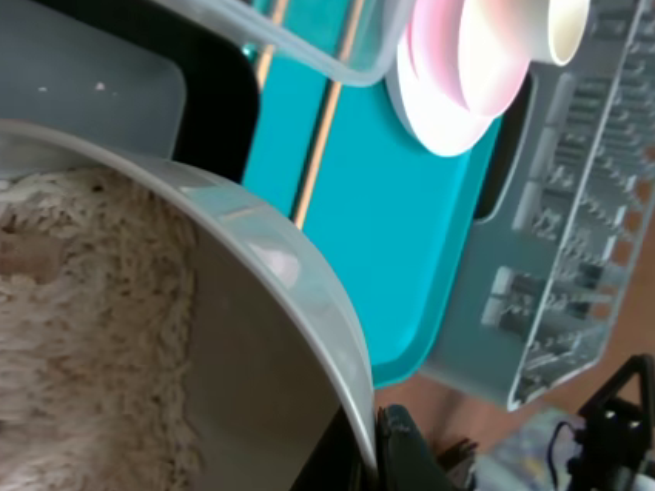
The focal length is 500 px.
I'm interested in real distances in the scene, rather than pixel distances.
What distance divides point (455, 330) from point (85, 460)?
0.412m

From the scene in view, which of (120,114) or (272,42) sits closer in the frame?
(272,42)

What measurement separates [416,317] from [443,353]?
0.050 meters

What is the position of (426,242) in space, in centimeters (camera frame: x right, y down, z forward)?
(9.0, -0.3, 44.8)

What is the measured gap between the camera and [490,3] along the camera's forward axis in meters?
0.307

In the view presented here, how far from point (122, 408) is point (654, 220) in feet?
3.439

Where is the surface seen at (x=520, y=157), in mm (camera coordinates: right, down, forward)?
(185, -84, 466)

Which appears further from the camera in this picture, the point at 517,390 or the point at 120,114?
the point at 517,390

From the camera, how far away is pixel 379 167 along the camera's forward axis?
36.1 centimetres

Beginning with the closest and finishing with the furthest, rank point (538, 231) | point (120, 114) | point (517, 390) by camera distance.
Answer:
point (120, 114) < point (538, 231) < point (517, 390)

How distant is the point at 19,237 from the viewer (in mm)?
108

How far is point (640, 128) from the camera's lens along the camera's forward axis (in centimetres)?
74.9

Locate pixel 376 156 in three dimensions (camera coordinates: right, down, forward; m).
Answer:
(0.036, -0.063, 0.354)

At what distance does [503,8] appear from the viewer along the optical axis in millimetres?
305

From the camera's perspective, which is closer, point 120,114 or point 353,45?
point 353,45

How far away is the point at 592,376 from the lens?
0.989m

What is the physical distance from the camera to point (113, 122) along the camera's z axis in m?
0.217

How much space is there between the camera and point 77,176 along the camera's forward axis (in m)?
0.107

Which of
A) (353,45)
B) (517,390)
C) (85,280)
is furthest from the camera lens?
(517,390)

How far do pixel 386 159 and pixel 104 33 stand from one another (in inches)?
8.19

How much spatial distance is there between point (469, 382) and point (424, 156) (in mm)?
229

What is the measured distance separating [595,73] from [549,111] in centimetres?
5.0

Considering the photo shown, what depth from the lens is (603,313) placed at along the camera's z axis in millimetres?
820
